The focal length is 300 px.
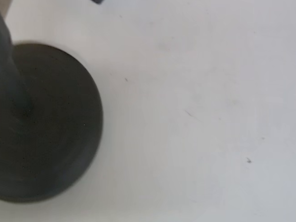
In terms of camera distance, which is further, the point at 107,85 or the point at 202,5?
the point at 202,5

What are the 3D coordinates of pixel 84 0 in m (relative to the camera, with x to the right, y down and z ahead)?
(-0.059, -0.096, 0.264)

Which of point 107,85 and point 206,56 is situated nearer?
point 107,85

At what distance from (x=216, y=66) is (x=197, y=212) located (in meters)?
0.111

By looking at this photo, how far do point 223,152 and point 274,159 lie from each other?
0.130ft

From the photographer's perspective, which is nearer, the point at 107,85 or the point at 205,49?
the point at 107,85

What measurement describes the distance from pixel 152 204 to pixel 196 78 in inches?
4.01

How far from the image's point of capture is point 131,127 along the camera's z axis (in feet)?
0.789

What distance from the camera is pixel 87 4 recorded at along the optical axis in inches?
10.37

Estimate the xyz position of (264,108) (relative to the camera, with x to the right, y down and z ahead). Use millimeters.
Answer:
(91, -4, 268)

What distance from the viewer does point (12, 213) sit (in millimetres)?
209

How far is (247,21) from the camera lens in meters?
0.289

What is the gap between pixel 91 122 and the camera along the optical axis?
0.221 metres

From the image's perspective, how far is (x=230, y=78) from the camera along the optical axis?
269 millimetres

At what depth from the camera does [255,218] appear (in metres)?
0.242

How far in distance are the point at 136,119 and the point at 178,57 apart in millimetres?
64

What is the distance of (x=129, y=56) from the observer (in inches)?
10.13

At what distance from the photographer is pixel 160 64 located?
0.853 ft

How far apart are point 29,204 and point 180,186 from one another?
0.110 metres

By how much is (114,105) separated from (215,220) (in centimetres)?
10.5

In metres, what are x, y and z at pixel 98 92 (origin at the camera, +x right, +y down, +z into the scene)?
(-0.039, -0.014, 0.232)
